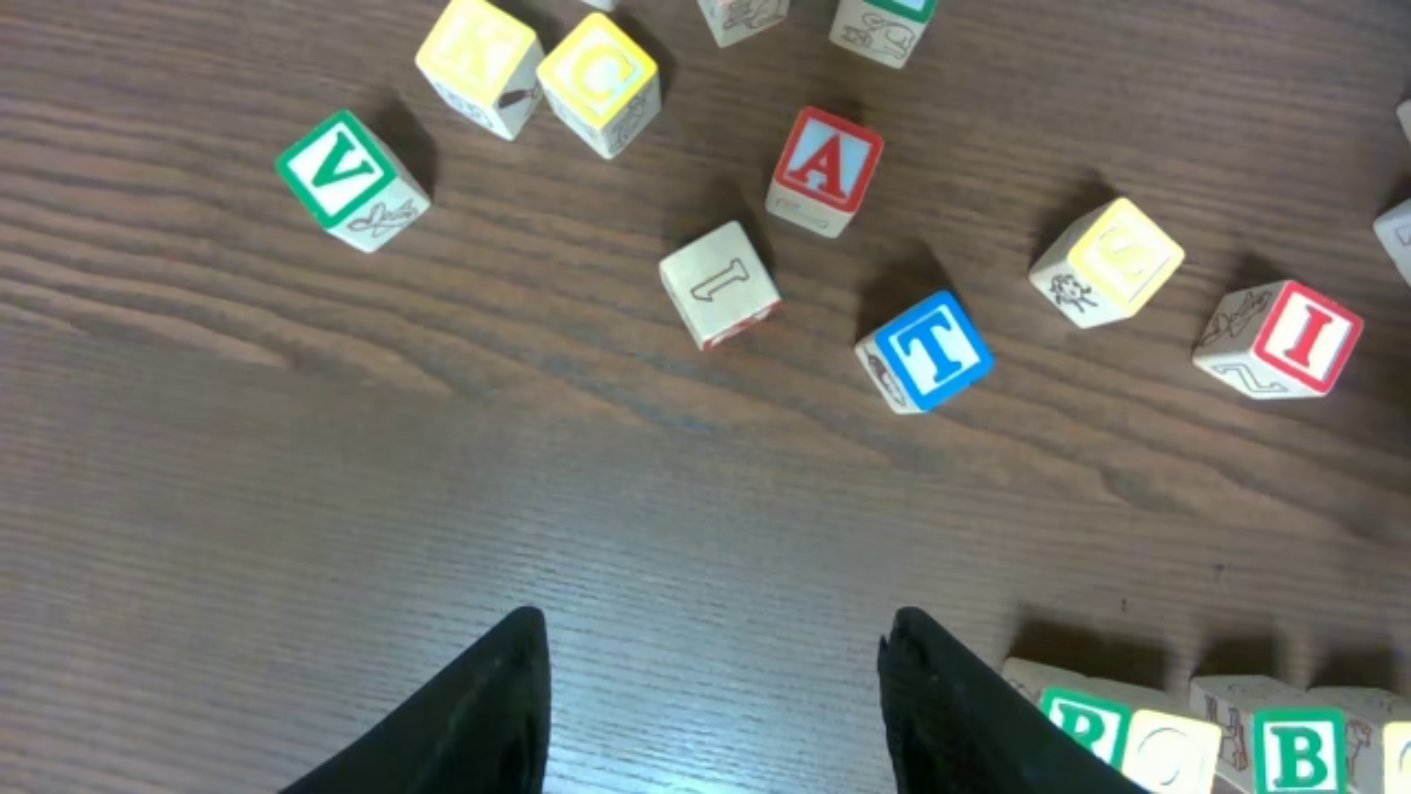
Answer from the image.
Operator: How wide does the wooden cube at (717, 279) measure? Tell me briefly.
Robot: Best guess: 31 millimeters.
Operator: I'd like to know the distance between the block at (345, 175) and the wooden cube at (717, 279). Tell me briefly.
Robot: Estimated: 125 millimeters.
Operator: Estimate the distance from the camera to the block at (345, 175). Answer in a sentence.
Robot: I'd estimate 230 millimeters.
